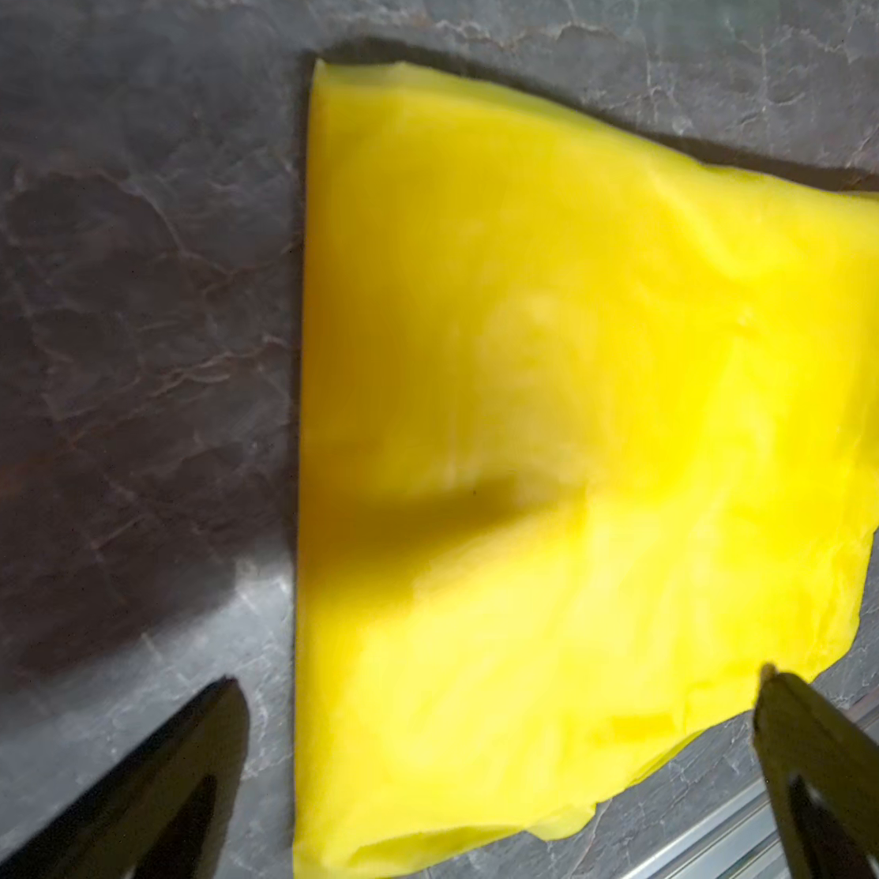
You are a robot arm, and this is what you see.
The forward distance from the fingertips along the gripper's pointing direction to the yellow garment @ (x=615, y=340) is 6 cm.
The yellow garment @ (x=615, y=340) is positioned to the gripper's right.
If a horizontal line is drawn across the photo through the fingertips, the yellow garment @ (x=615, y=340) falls above it.
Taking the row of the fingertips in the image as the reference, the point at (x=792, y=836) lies below it.
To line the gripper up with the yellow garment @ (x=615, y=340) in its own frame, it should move 3 cm to the right and 4 cm up.
